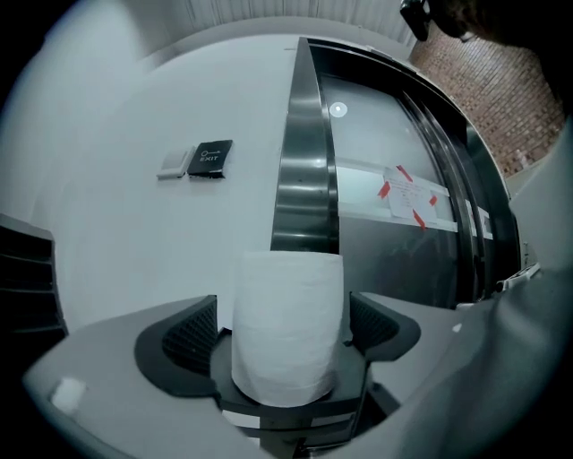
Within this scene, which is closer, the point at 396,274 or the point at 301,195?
the point at 301,195

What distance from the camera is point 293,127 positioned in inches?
8.54

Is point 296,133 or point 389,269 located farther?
point 389,269

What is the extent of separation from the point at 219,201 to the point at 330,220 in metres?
0.192

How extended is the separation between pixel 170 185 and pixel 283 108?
334 millimetres

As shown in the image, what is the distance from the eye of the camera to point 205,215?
0.727 feet

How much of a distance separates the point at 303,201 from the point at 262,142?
180mm

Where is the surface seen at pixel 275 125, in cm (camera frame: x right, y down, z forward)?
(-2.8, -24.2, 27.0)

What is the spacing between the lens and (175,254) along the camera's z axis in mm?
205

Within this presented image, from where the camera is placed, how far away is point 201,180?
23.9 centimetres

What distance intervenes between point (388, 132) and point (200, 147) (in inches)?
33.82

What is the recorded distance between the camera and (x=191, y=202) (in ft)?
0.747

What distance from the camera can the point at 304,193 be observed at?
18.5 centimetres

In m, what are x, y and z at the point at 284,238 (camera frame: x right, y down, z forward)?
(-0.004, 0.013, 0.169)

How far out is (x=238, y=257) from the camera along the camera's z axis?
20.6cm

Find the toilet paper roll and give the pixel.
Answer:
(286, 306)

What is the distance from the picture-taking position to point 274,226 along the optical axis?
174 mm

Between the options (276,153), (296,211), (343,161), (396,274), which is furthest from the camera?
(343,161)
